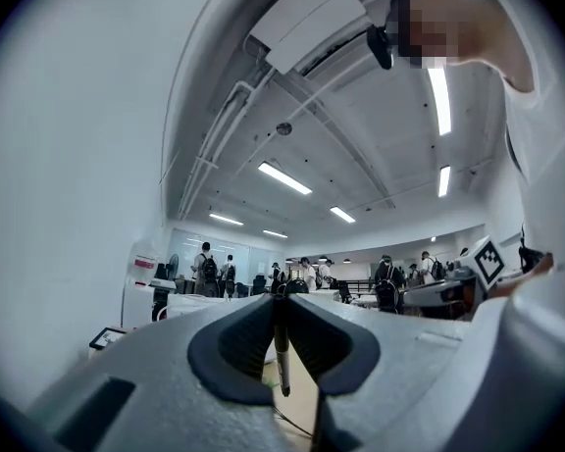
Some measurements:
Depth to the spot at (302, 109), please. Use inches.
approx. 83.3 in
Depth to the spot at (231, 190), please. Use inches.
approx. 189.2 in
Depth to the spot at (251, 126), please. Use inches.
approx. 98.3 in
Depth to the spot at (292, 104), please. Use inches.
approx. 79.1 in
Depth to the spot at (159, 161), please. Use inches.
approx. 47.6 in
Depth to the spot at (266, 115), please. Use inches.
approx. 88.3 in
